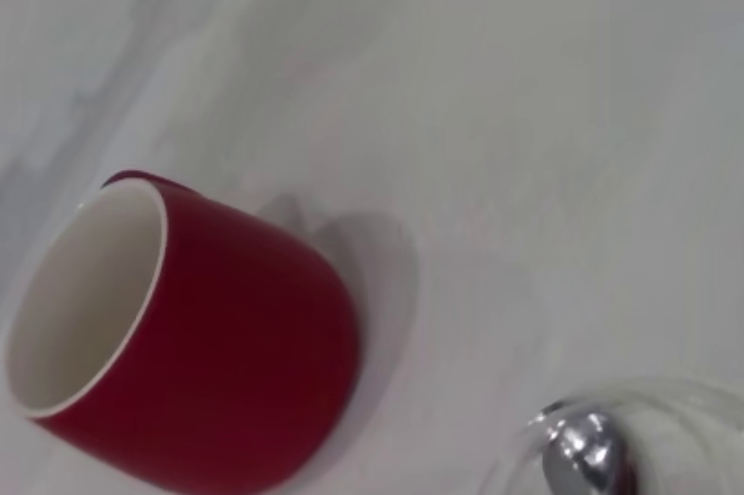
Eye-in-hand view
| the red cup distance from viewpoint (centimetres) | 31 |
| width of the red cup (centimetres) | 11 |
